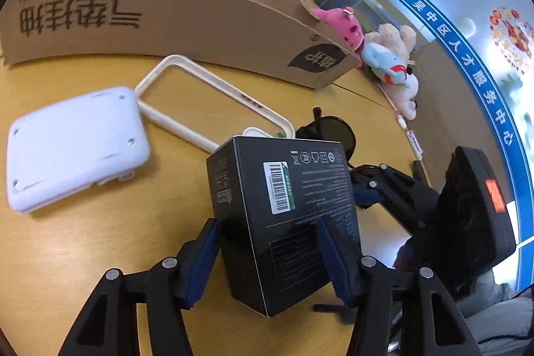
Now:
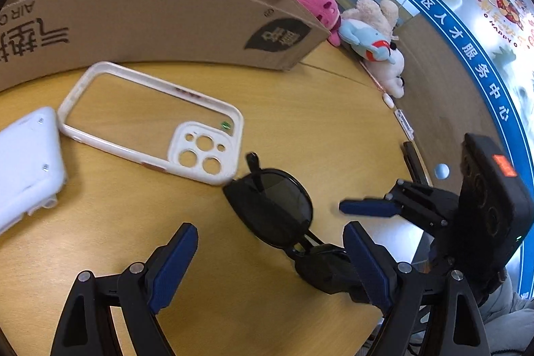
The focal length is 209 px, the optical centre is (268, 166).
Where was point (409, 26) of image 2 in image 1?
[425, 51]
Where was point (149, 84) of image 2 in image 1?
[215, 86]
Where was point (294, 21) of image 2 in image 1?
[333, 47]
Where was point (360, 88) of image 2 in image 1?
[377, 108]
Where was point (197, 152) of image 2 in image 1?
hidden
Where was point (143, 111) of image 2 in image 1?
[213, 108]
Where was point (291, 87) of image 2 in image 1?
[324, 103]
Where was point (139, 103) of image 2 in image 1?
[209, 100]
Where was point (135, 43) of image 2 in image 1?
[208, 47]
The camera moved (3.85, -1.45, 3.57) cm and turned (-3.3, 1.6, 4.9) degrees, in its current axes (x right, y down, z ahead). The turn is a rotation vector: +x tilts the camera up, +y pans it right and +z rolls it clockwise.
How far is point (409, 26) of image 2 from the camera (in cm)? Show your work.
Same point in image 1: (425, 51)
Lens distortion: too large to triangulate
Depth ≈ 50.3 cm
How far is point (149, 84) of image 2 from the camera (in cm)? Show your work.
Same point in image 1: (215, 86)
Lens distortion: too large to triangulate
Depth ≈ 14.8 cm
